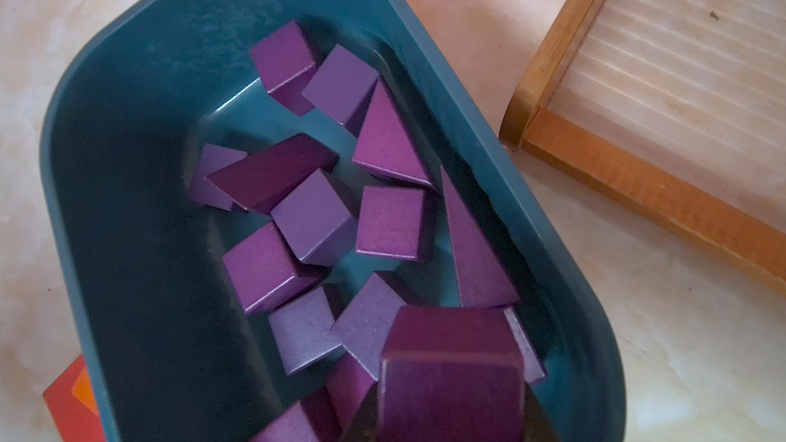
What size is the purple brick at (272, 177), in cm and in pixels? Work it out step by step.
Real span: about 5.4 cm
Edges: (231, 197), (332, 150)
Span in the image = sqrt((332 - 231)^2 + (197 - 150)^2) = 111 px
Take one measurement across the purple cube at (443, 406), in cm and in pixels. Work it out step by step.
Real span: about 2.9 cm
Edges: (378, 404), (522, 410)
Span in the image = sqrt((522 - 378)^2 + (410 - 404)^2) = 144 px
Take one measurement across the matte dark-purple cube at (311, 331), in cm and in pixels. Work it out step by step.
Real span: about 2.8 cm
Edges: (294, 299), (325, 355)
Span in the image = sqrt((325 - 294)^2 + (355 - 299)^2) = 64 px
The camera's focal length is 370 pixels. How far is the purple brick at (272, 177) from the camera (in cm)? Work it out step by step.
Distance from the camera = focal length * real span / span in the image = 370 * 5.4 / 111 = 18.0 cm
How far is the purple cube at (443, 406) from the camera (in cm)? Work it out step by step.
Distance from the camera = focal length * real span / span in the image = 370 * 2.9 / 144 = 7.5 cm
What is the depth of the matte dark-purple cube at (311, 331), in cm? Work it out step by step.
Distance from the camera = focal length * real span / span in the image = 370 * 2.8 / 64 = 16.2 cm
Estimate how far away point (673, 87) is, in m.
0.185
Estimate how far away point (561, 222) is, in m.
0.181
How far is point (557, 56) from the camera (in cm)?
15.6
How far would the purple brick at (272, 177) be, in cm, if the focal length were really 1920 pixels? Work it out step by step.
Distance from the camera = focal length * real span / span in the image = 1920 * 5.4 / 111 = 93.4 cm
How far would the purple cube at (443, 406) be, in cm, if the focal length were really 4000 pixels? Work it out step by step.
Distance from the camera = focal length * real span / span in the image = 4000 * 2.9 / 144 = 80.6 cm
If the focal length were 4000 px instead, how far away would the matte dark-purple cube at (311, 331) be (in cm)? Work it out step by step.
Distance from the camera = focal length * real span / span in the image = 4000 * 2.8 / 64 = 175.0 cm
